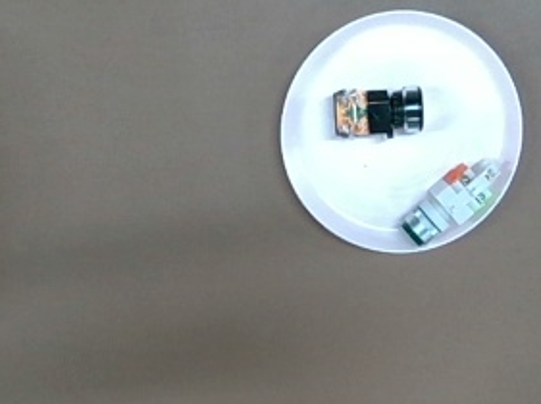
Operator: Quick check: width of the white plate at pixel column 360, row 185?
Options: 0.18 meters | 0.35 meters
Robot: 0.18 meters
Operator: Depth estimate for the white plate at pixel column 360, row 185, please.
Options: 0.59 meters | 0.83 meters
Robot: 0.59 meters
